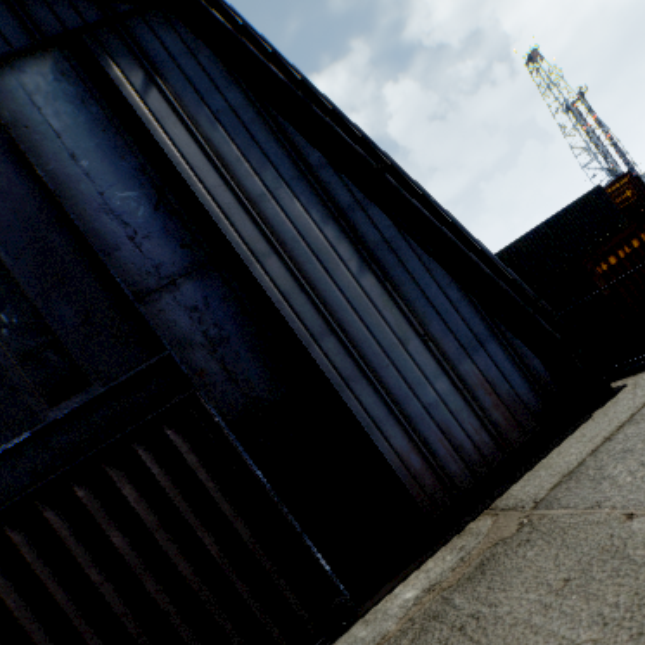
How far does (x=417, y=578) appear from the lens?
7.92 metres

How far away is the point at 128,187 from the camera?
10.00 metres

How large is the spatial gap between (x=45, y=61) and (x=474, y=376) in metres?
8.92

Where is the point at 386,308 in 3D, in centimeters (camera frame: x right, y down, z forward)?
(119, -22, 1003)

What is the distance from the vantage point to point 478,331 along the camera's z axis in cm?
1016

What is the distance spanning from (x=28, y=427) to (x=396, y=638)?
5.94 metres

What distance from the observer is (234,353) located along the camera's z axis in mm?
9354

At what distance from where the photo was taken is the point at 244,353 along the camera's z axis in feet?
30.8

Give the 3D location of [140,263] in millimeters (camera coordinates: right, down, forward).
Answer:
(-2844, -879, 9614)

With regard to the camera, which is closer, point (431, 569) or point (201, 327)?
point (431, 569)

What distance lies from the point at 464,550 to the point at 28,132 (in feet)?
31.1

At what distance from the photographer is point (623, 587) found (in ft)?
13.7

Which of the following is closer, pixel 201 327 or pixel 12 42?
pixel 201 327

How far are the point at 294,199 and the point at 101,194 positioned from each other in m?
3.11

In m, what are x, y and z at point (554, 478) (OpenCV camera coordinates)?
(3.56, 2.38, 7.89)

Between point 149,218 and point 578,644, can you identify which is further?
point 149,218

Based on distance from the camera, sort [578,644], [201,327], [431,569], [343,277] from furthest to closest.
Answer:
[343,277] > [201,327] > [431,569] > [578,644]

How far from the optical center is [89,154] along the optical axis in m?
10.1

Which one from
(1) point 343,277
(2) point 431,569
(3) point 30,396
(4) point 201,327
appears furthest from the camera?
(1) point 343,277

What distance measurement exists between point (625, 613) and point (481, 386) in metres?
6.09

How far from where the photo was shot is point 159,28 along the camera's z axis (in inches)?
436

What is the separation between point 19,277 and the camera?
911 centimetres

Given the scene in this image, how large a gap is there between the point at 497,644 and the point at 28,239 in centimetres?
865
